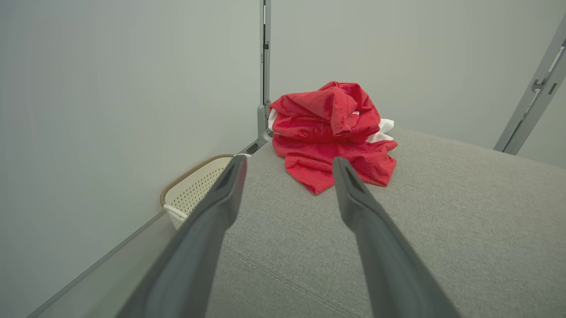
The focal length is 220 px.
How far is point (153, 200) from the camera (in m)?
0.595
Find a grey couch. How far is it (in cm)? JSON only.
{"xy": [472, 200], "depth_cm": 31.6}
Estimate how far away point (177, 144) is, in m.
0.624
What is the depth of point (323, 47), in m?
0.884
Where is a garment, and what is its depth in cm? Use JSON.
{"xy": [319, 130], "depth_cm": 37.1}
